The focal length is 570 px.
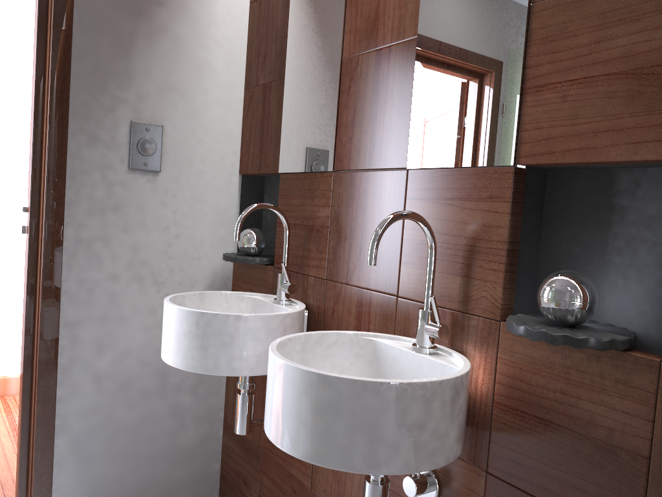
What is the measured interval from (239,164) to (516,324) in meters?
1.42

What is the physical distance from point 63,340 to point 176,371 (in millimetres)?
413

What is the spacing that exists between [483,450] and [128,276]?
4.35ft

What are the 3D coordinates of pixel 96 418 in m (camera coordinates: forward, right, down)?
(1.96, -0.81, 0.58)

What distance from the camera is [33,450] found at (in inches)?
73.4

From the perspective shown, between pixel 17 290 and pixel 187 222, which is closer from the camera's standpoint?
pixel 187 222

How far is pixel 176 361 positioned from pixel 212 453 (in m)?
0.84

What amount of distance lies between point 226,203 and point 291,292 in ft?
1.91

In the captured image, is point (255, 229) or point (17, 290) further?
point (17, 290)

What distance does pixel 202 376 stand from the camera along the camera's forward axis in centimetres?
218

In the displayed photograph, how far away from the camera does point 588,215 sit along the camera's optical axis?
1.15 metres

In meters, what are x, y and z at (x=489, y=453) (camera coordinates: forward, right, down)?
(1.19, 0.33, 0.43)

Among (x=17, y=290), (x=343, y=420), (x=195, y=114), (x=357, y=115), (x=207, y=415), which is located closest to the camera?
(x=343, y=420)

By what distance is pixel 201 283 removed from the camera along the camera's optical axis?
214 cm

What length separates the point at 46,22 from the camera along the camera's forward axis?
1835 mm

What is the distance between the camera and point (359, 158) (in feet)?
5.17

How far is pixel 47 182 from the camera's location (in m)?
1.81

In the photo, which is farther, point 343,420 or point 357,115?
point 357,115

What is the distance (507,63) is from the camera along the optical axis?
1171 mm

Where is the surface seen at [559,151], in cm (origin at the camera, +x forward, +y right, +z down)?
(108, 43, -18)

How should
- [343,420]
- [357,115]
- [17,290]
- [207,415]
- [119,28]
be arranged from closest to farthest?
[343,420] < [357,115] < [119,28] < [207,415] < [17,290]

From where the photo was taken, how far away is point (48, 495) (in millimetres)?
1896

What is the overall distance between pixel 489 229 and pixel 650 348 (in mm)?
370
